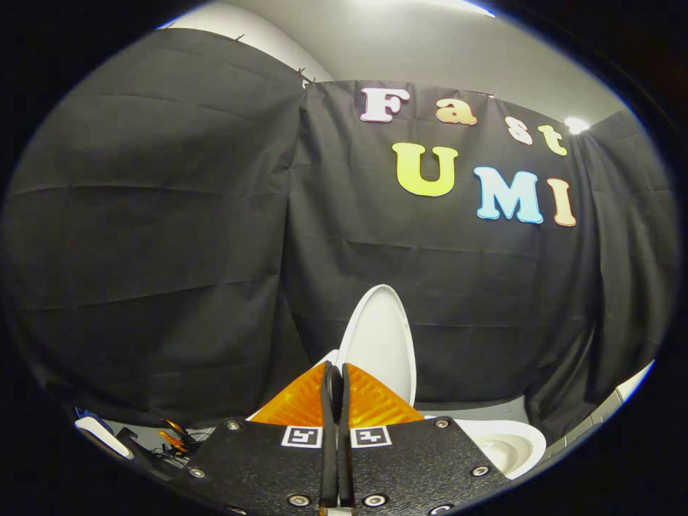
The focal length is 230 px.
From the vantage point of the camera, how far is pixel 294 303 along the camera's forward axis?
107.2 centimetres

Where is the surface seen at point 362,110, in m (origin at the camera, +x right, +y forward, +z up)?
(0.110, 1.102, 0.985)

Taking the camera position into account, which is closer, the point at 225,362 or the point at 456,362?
the point at 225,362

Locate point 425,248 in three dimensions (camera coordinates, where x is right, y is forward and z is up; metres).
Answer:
(0.366, 1.014, 0.052)

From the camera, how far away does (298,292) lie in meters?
1.061

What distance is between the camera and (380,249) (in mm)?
1046

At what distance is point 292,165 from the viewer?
3.438 ft

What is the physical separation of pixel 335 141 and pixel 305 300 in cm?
92.3

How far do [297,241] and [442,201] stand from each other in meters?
0.709

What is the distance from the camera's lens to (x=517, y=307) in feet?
2.918

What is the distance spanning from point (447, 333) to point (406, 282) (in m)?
0.344

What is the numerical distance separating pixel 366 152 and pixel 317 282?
2.534ft

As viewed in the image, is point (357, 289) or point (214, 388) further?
point (357, 289)

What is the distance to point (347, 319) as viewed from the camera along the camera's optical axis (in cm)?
103.8

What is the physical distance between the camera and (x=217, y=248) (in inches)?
29.13

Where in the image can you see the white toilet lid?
(382,344)

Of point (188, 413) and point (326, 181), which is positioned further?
point (326, 181)

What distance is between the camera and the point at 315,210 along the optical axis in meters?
1.064
